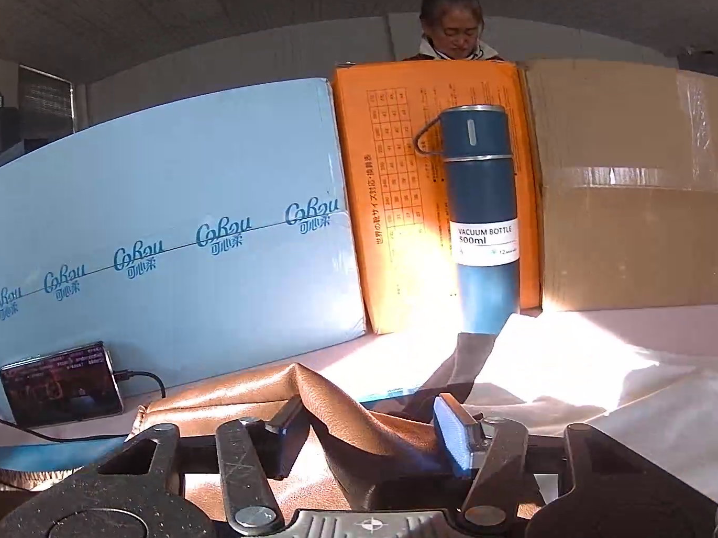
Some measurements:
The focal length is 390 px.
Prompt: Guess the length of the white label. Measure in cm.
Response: Roughly 6.2 cm.

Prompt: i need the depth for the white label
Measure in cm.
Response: Around 33.5 cm.

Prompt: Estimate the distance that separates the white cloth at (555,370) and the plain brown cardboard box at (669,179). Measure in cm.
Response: Around 26.9 cm.

